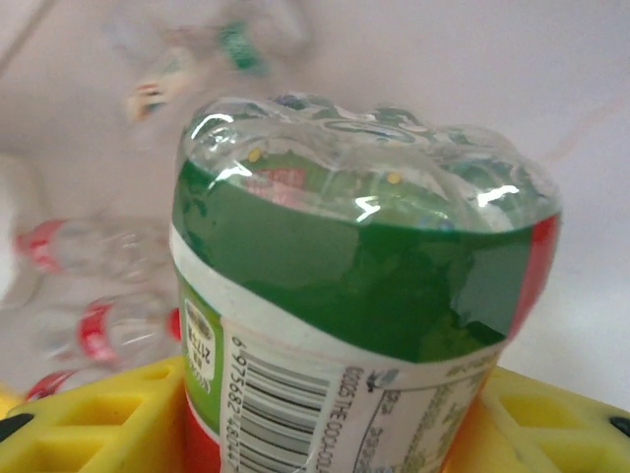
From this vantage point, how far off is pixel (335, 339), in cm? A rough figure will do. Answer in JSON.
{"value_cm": 5}
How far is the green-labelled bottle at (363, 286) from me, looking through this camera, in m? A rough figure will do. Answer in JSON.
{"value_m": 0.05}
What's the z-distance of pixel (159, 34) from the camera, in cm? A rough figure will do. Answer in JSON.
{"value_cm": 31}
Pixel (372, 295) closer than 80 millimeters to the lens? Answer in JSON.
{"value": true}
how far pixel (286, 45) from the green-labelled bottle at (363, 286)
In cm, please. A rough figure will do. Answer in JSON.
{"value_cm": 26}
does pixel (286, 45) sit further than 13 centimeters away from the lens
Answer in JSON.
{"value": true}
